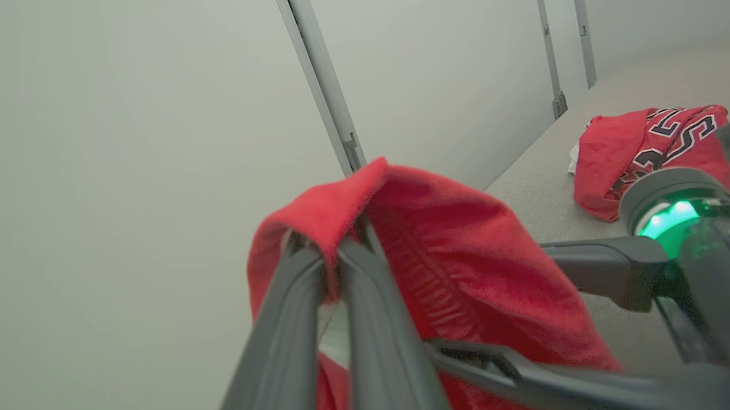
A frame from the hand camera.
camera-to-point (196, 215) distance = 56.4 cm.
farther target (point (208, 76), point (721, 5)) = Point (721, 5).
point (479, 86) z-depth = 110.4 cm.
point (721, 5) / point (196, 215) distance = 151.3 cm.
